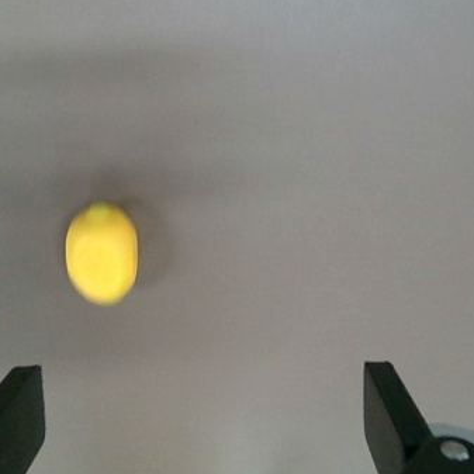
To fit around the small oval yellow lemon, the fingers should spread 5.8 cm.
The object referred to as the small oval yellow lemon is roughly 8.7 cm long.
Judging by eye, the small oval yellow lemon is 45.1 cm from the camera.
